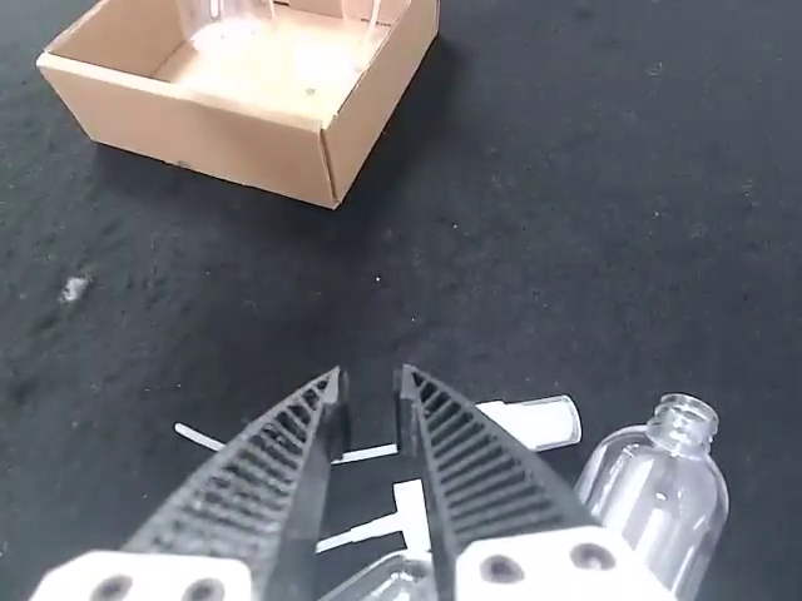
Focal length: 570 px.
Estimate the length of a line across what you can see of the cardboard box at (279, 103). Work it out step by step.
Actual span ≈ 16.5 cm
Endpoints: (65, 103), (396, 103)
Span in the image = 396 − 65 = 331 px
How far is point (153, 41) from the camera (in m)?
0.319
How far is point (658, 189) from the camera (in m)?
0.269
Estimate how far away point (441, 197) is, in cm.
27.4
